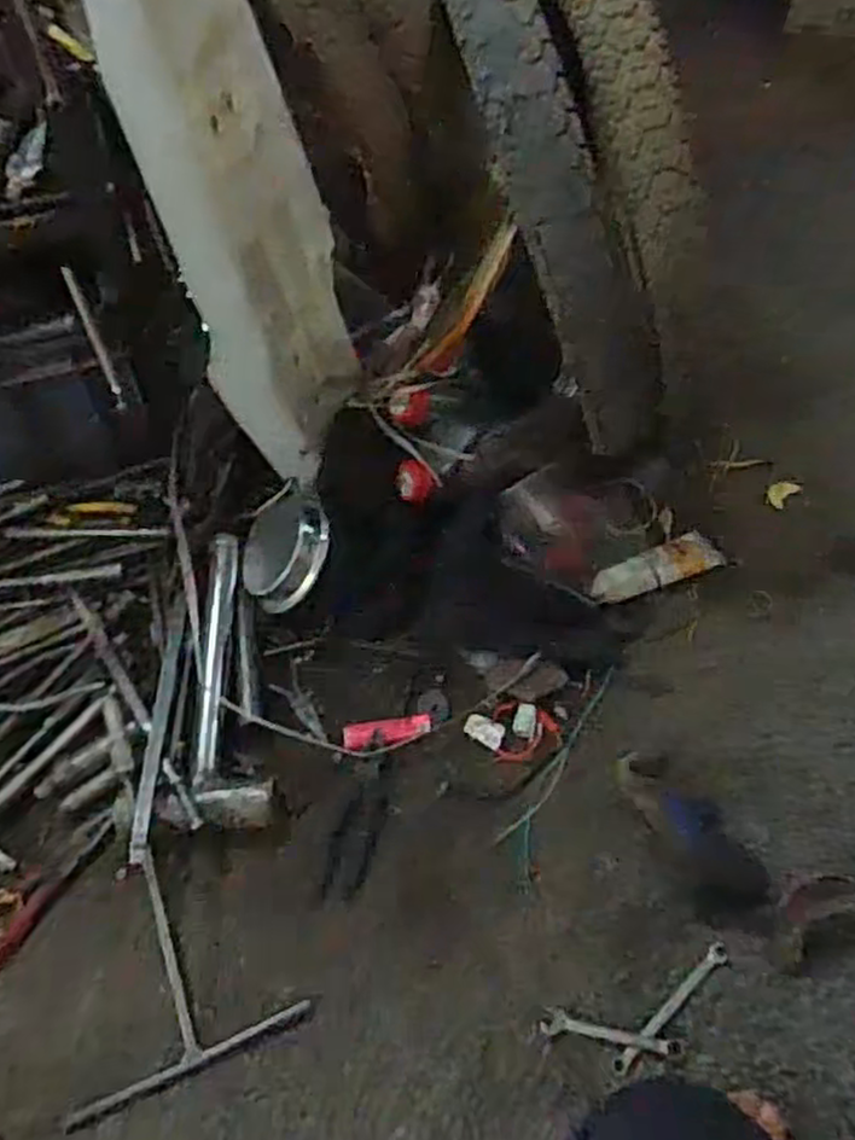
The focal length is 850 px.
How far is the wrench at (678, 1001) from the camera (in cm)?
71.9
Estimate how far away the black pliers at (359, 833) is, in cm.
80.9
